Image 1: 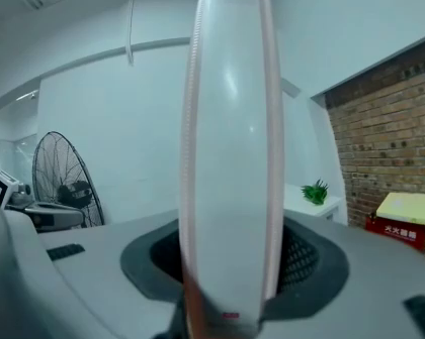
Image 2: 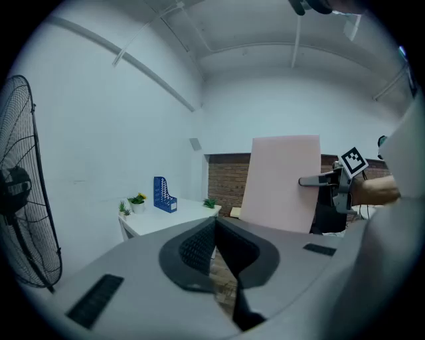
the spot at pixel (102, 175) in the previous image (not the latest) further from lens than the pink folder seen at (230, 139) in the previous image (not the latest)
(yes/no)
yes

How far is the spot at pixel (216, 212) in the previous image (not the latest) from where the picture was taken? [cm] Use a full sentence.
From the lens, the spot at pixel (216, 212) in the previous image (not the latest) is about 7.6 cm away.

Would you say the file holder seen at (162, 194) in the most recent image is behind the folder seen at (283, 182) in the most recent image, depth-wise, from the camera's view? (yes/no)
yes

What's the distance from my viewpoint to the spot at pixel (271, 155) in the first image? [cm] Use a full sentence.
The spot at pixel (271, 155) in the first image sits 6.8 cm from the camera.

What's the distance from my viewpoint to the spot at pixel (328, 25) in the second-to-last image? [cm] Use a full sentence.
The camera sees the spot at pixel (328, 25) in the second-to-last image at a depth of 53.9 cm.

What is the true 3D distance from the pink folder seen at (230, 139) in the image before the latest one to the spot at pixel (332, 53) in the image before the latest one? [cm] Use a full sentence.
The distance separating the pink folder seen at (230, 139) in the image before the latest one and the spot at pixel (332, 53) in the image before the latest one is roughly 120.4 cm.

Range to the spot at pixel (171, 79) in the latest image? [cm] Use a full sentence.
The camera sees the spot at pixel (171, 79) in the latest image at a depth of 90.2 cm.

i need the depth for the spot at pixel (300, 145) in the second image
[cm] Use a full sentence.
The spot at pixel (300, 145) in the second image is at a depth of 24.6 cm.

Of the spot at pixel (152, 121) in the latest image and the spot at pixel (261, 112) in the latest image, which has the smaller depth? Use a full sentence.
Between the spot at pixel (152, 121) in the latest image and the spot at pixel (261, 112) in the latest image, the one that comes first in depth is the spot at pixel (152, 121) in the latest image.

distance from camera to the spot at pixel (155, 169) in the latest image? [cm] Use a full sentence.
Judging by eye, the spot at pixel (155, 169) in the latest image is 94.2 cm from the camera.

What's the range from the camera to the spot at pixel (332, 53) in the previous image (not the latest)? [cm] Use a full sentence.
The range from the camera to the spot at pixel (332, 53) in the previous image (not the latest) is 63.0 cm.

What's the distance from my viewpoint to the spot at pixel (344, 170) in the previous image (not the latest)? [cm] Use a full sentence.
Seen from the camera, the spot at pixel (344, 170) in the previous image (not the latest) lies at a depth of 101.9 cm.

